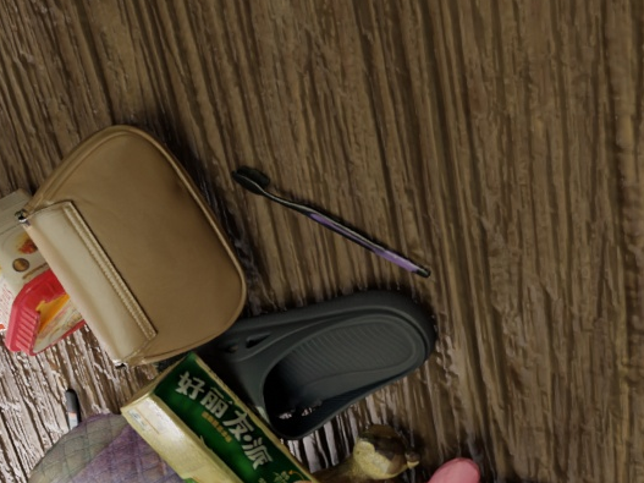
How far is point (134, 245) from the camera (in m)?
0.94
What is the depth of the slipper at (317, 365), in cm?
99.9
